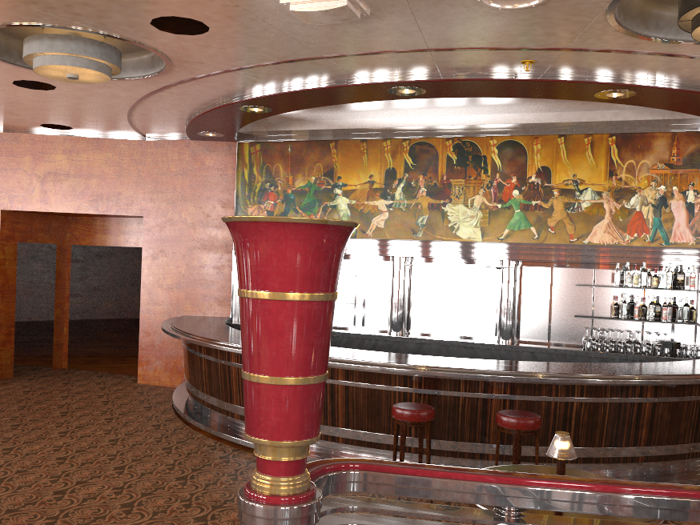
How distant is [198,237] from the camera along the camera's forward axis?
10.1 m

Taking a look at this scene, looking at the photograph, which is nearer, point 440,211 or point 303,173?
point 440,211

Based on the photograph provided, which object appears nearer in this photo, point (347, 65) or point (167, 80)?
point (347, 65)

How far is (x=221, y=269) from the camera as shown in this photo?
10.1 m

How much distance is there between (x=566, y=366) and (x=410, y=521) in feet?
14.6

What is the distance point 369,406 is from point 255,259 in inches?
186

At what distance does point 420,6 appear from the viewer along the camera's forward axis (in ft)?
15.4

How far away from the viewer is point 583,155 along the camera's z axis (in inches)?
339

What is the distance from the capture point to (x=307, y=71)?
641 centimetres

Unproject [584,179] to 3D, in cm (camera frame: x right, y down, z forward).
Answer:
(281, -99, 859)

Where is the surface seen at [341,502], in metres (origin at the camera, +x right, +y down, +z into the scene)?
(-0.03, 0.77, 2.28)

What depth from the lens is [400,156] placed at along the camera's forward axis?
9351 millimetres

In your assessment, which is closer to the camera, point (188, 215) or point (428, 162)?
point (428, 162)

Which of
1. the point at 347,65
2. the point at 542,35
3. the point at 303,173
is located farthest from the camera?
the point at 303,173

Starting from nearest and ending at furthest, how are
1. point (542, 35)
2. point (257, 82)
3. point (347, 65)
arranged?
point (542, 35), point (347, 65), point (257, 82)

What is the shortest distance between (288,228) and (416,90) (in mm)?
5166

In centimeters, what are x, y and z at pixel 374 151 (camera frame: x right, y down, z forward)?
(32, -147, 947)

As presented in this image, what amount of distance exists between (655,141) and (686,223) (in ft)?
3.34

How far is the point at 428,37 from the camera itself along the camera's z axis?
17.5 ft

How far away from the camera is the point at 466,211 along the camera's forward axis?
9.05 m

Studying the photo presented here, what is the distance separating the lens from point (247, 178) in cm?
1009

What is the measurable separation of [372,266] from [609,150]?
3.32 metres

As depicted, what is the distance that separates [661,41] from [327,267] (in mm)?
4338
